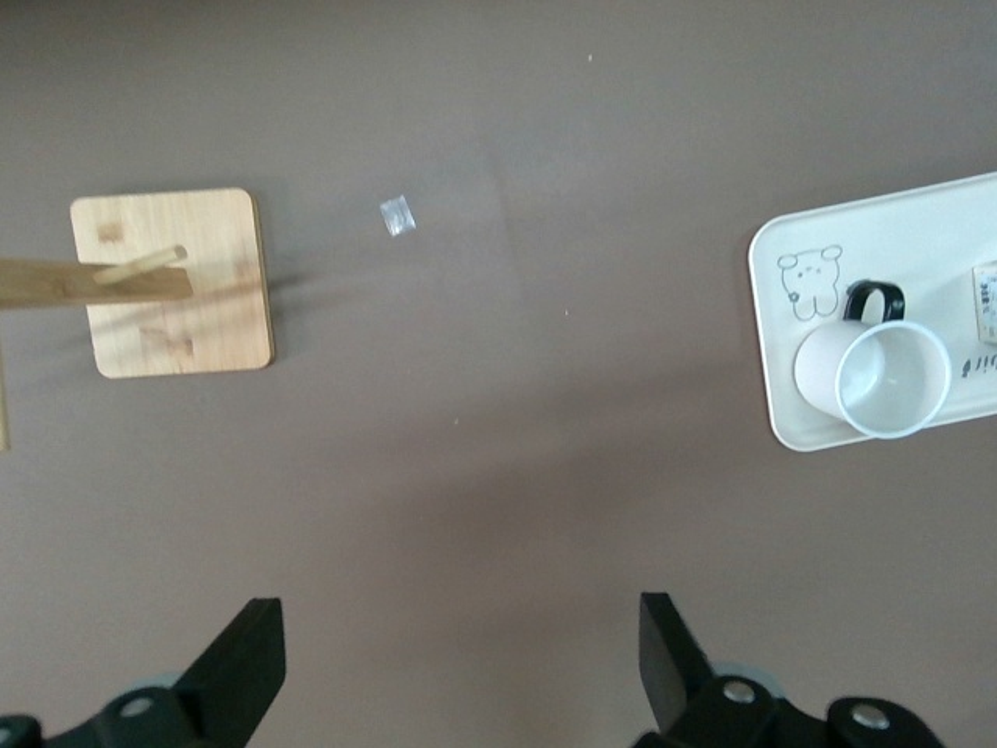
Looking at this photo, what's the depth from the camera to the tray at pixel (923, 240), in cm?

About 54.5 centimetres

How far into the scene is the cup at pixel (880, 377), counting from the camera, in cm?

About 56.3 centimetres

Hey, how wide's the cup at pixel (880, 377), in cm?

About 11.1 centimetres

